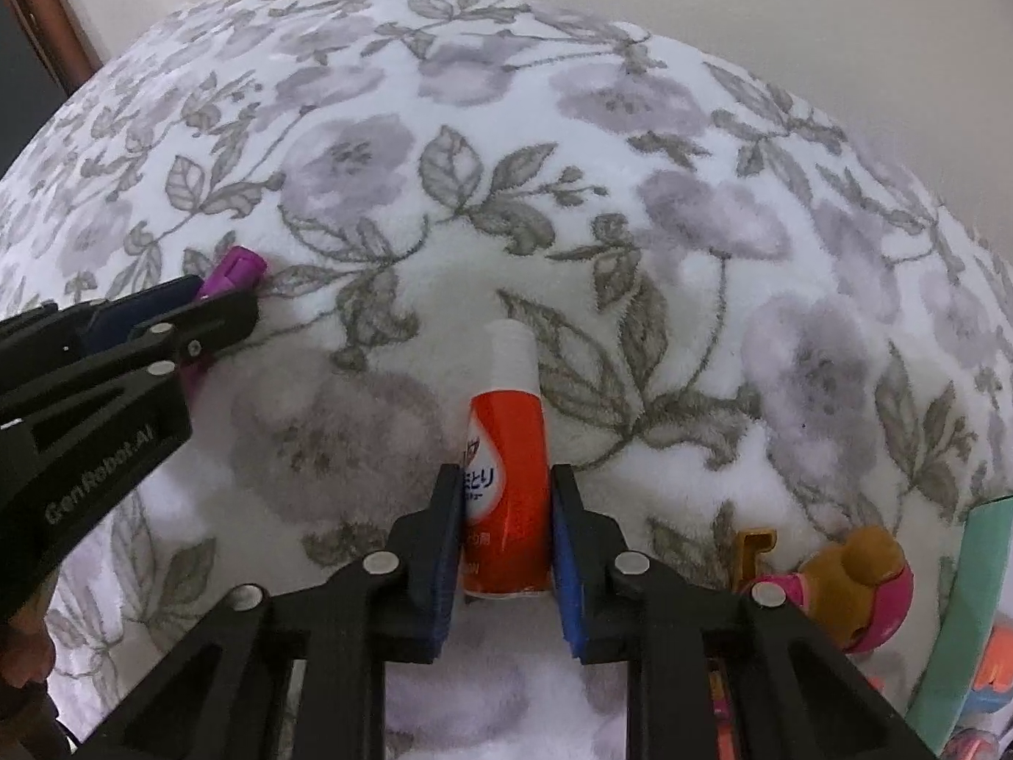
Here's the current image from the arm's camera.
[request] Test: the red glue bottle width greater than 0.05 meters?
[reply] Nope
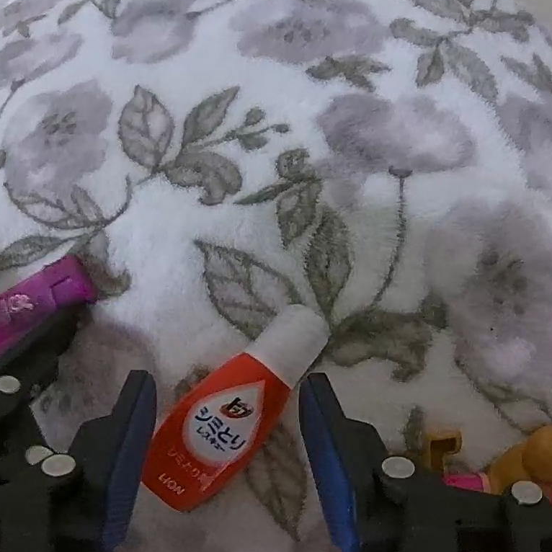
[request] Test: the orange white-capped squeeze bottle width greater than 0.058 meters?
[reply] Nope
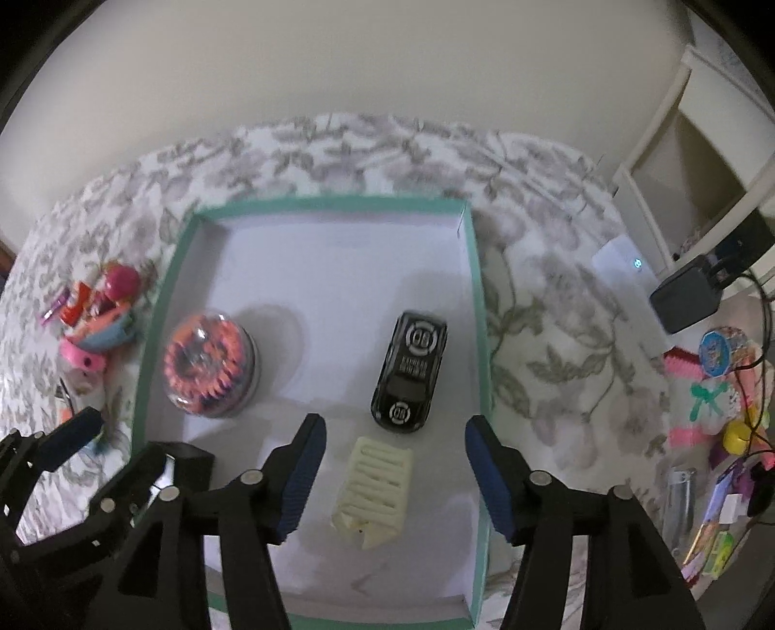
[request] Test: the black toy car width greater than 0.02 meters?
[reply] Yep
